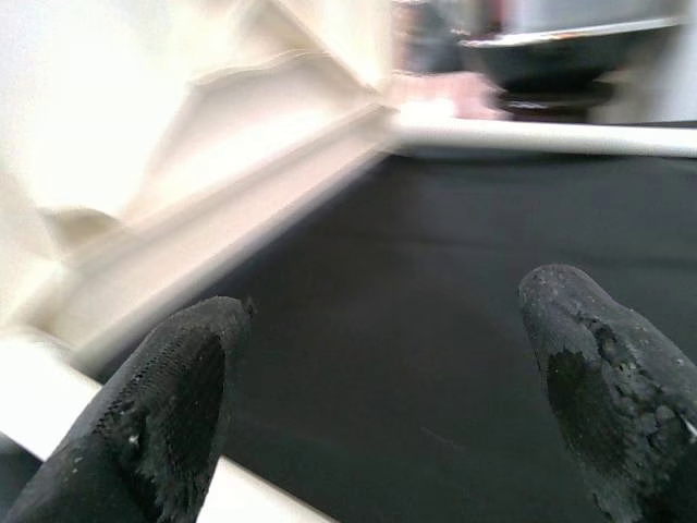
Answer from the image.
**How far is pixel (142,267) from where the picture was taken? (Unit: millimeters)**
317 millimeters

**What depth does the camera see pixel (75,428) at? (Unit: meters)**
0.061 meters

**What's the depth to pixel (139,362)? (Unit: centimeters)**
7.0 centimeters

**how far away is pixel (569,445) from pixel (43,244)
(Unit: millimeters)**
278 millimeters

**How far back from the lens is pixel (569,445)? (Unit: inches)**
3.1 inches

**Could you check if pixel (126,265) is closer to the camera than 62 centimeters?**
yep

